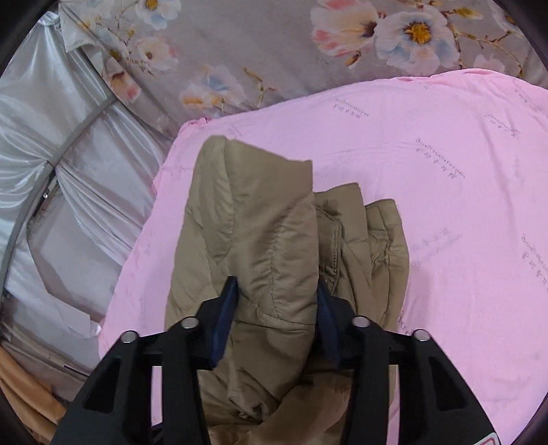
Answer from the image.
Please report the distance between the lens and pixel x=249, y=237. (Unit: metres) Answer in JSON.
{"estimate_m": 0.110}
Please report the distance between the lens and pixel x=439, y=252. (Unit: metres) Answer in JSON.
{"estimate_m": 0.198}
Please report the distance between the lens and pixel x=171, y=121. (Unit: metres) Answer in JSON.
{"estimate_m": 0.696}
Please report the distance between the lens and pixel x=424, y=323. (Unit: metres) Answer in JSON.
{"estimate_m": 0.171}
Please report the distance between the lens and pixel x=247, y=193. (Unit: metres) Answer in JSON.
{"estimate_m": 0.109}
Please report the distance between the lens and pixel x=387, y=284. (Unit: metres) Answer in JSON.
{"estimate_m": 0.165}
